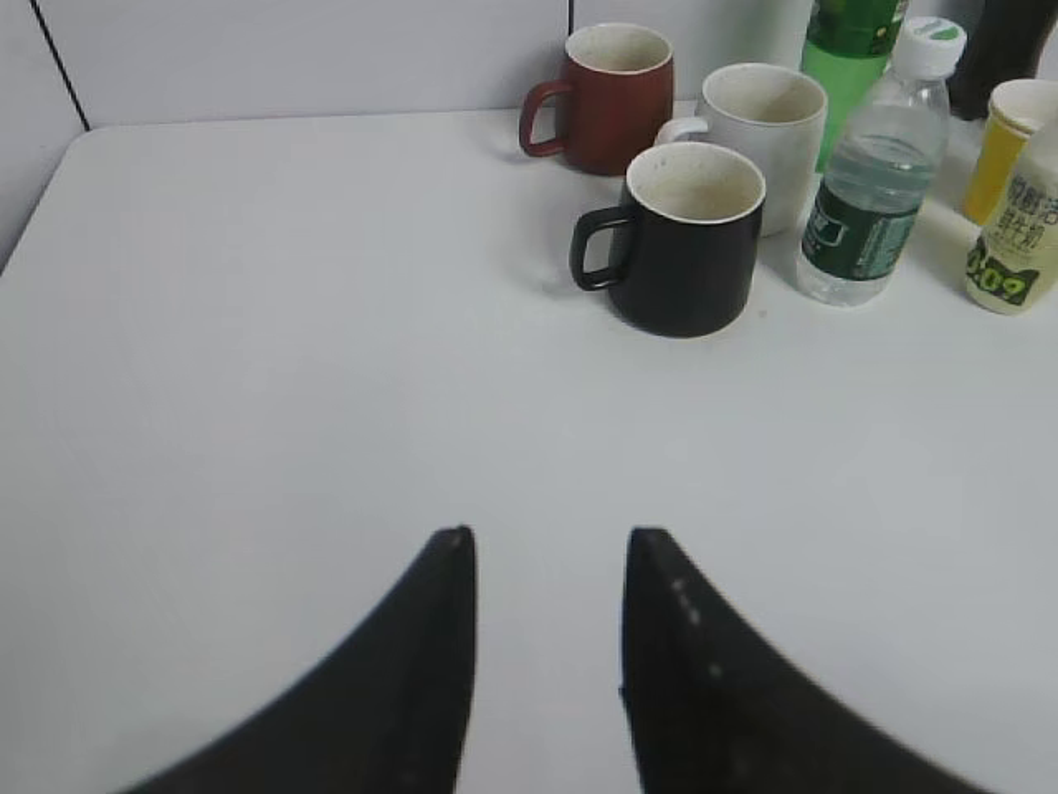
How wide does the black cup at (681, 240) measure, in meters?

approximately 0.10 meters

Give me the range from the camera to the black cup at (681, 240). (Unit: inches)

approximately 18 inches

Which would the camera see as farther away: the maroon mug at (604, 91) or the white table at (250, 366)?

the maroon mug

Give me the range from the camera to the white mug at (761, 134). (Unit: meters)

approximately 0.52 meters

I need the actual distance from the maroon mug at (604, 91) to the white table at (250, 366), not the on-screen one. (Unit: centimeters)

approximately 30 centimeters

